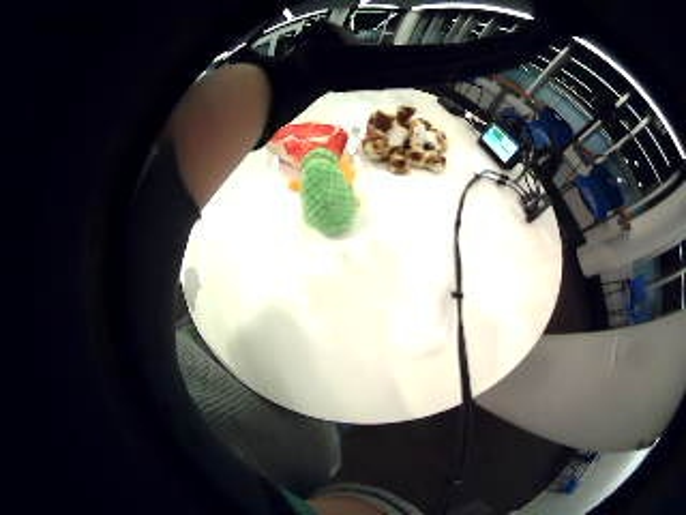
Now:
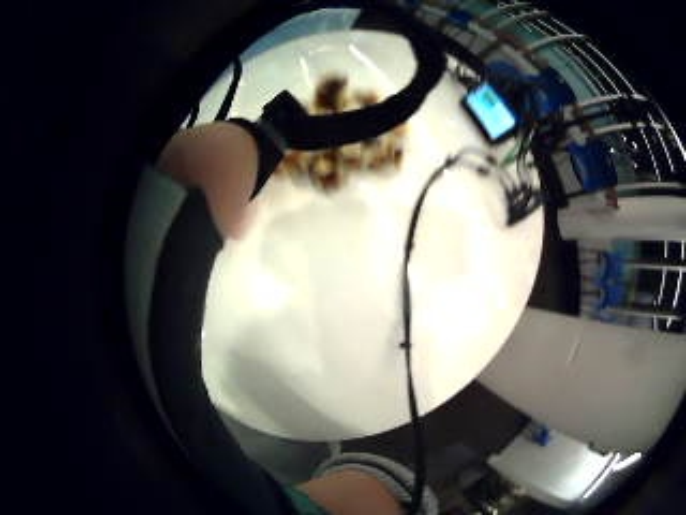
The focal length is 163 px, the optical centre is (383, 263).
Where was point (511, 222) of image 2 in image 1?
[529, 219]
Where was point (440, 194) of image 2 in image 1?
[472, 191]
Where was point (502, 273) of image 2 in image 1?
[530, 257]
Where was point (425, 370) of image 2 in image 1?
[478, 332]
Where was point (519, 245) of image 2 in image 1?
[540, 240]
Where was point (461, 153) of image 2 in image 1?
[484, 172]
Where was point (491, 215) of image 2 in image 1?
[513, 214]
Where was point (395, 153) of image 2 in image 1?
[441, 159]
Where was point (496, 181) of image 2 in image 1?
[512, 190]
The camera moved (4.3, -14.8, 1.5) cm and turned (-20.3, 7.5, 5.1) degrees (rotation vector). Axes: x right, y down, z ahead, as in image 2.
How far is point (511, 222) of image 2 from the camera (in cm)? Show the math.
Match in image 1: (529, 219)
Lens distortion: too large to triangulate
Estimated depth ≈ 24.2 cm
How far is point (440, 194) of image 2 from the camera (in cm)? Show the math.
Match in image 1: (472, 191)
Lens distortion: too large to triangulate
Estimated depth ≈ 21.4 cm
